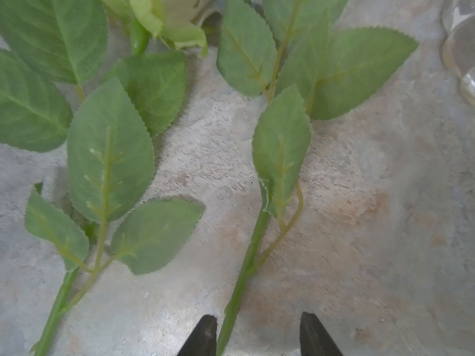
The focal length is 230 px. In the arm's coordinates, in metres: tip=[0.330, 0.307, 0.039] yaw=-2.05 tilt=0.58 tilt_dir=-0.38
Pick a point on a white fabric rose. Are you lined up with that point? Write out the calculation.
White fabric rose: at (251, 248)
Where the gripper would land: (264, 297)
Error right in the picture ~ -0.006 m
Error up in the picture ~ 0.025 m
Picture right, in the arm's axes = (cos(yaw), sin(yaw)) = (cos(-2.05), sin(-2.05)) = (-0.461, -0.887)
Picture up, in the arm's axes = (-sin(yaw), cos(yaw)) = (0.887, -0.461)
Move = error right * picture right + error up * picture up = -0.006 * (-0.461, -0.887) + 0.025 * (0.887, -0.461) = (0.025, -0.006) m
New position = tip + move = (0.330, 0.307) + (0.025, -0.006) = (0.355, 0.301) m
Distance to move = sqrt(0.025**2 + (-0.006)**2) = 0.026 m
Lined up (within 0.02 m)? 0.026 >= 0.02, so no
